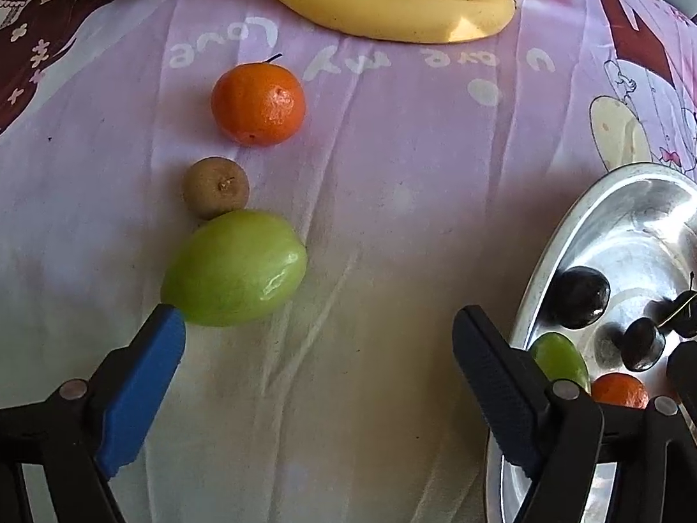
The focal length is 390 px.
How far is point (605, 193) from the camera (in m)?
0.140
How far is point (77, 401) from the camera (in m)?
0.064
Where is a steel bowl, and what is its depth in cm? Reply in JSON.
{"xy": [645, 225], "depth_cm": 16.7}
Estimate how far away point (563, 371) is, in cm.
12.0
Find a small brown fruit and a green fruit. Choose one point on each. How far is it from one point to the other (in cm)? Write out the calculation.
Small brown fruit: at (216, 185), depth ≈ 13.9 cm
Green fruit: at (241, 263), depth ≈ 12.3 cm
Offset in the image plane ≈ 2.9 cm
Depth offset = 13.9 − 12.3 = 1.6 cm
Straight-line distance = √(offset in the image plane² + depth offset²) = √(2.9² + 1.6²) = 3.3 cm
